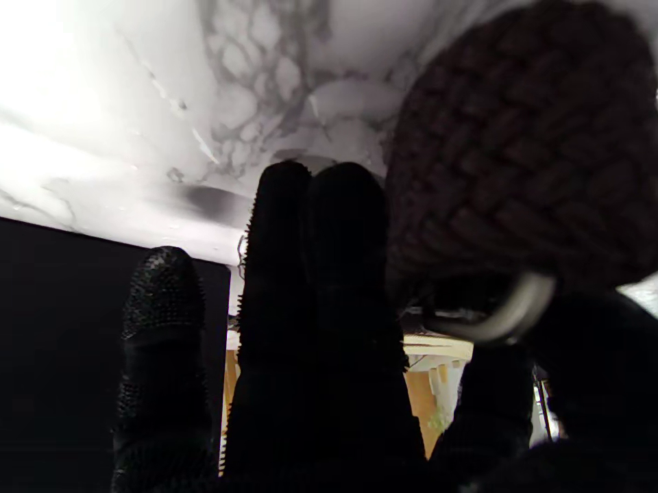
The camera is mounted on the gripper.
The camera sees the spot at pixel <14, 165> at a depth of 10.7 cm.
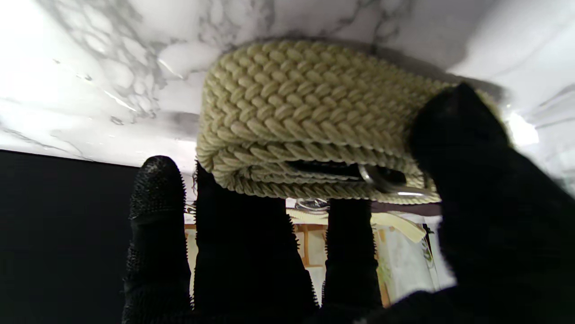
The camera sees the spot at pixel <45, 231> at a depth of 13.5 cm.
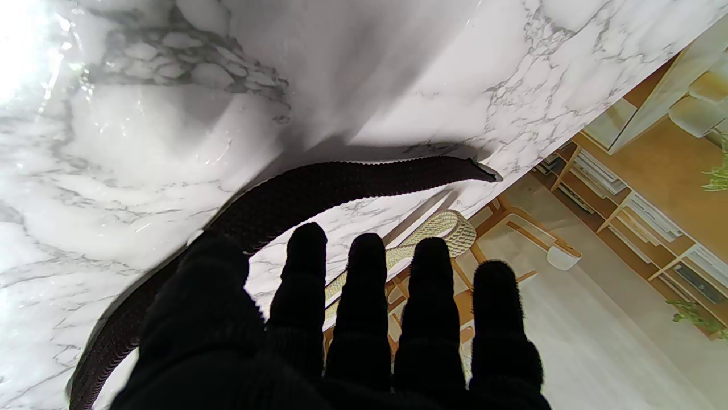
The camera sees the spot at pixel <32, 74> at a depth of 8.5 cm.
